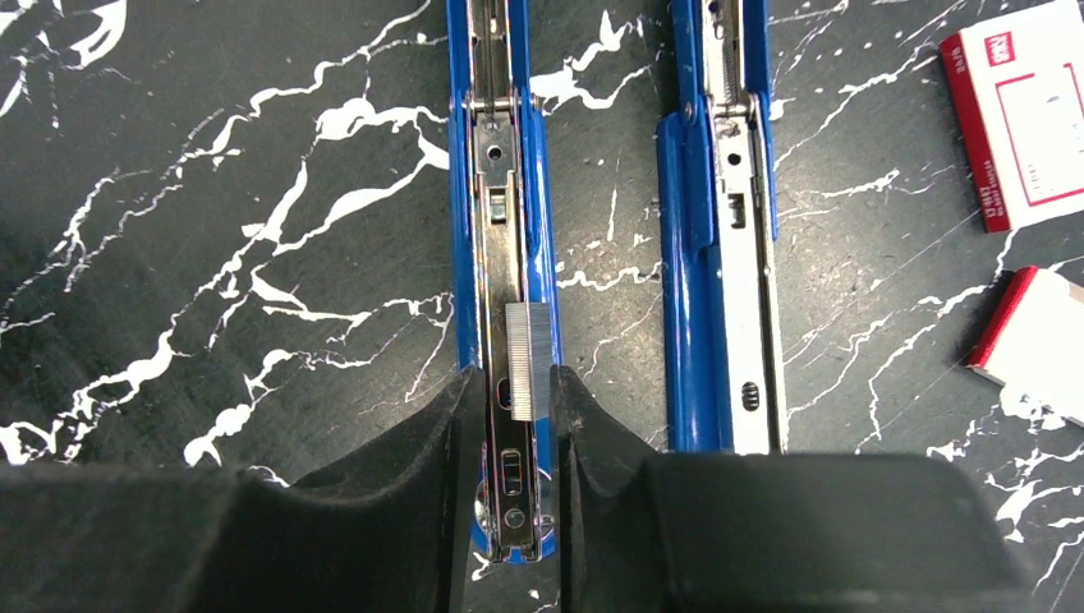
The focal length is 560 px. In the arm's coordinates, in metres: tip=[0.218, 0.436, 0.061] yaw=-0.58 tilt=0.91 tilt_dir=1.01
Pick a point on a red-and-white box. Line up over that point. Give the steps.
Red-and-white box: pixel (1014, 56)
Spot straight below the gripper: (516, 374)
Gap right in the image: about 0.163 m
Gap up in the image: about 0.100 m
Image right, in the arm's axes = (cos(yaw), sin(yaw)) = (cos(-0.58), sin(-0.58)) = (0.836, -0.548)
Image up, in the arm's axes = (-sin(yaw), cos(yaw)) = (0.548, 0.836)
Move = gap right * image right + gap up * image up = 0.163 * (0.836, -0.548) + 0.100 * (0.548, 0.836) = (0.191, -0.006) m
Target = tip + move = (0.218, 0.436) + (0.191, -0.006) = (0.409, 0.430) m
Length of the move = sqrt(0.191^2 + (-0.006)^2) = 0.191 m
Lined up to begin with (within 0.02 m)? 0.191 >= 0.02, so no
